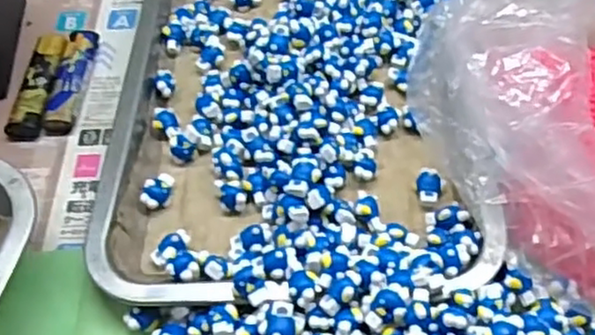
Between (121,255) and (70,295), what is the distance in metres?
0.033

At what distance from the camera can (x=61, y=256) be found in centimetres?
35.8

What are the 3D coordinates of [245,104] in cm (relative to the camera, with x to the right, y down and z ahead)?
(-3.1, -3.8, 40.8)

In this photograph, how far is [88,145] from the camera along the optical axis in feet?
1.350

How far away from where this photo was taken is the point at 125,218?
36.2 cm

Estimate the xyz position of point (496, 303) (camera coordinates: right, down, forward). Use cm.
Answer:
(8.8, 6.0, 29.7)

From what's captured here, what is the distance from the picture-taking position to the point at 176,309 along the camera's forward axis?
327 mm

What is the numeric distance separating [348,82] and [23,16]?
242mm

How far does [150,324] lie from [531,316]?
0.587 ft

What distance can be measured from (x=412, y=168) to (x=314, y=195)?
0.068m

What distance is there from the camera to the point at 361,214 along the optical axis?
0.351 m

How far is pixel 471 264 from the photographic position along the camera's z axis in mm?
326

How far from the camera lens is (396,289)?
0.299 metres

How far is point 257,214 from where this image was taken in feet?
1.209

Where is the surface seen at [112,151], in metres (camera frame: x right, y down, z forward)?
(-0.102, -0.009, 0.381)

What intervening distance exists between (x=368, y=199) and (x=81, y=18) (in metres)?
0.252

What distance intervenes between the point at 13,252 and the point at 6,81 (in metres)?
0.158

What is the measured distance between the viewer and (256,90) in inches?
16.14
